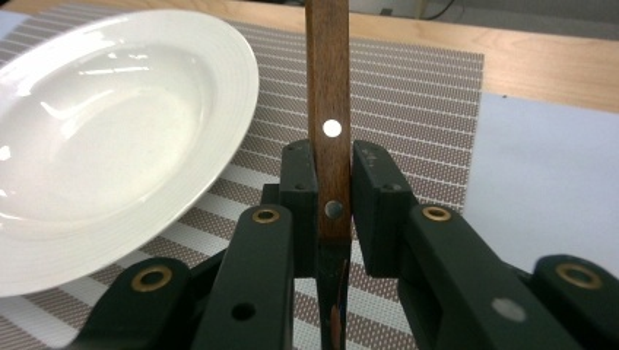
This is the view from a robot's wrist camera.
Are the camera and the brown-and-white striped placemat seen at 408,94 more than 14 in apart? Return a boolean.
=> False
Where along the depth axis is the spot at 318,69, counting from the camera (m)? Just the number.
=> 0.100
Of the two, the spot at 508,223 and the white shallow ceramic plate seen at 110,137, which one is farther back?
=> white shallow ceramic plate seen at 110,137
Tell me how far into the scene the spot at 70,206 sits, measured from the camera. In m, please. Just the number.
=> 0.192
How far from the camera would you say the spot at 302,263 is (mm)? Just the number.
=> 80
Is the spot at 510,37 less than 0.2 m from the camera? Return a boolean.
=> False
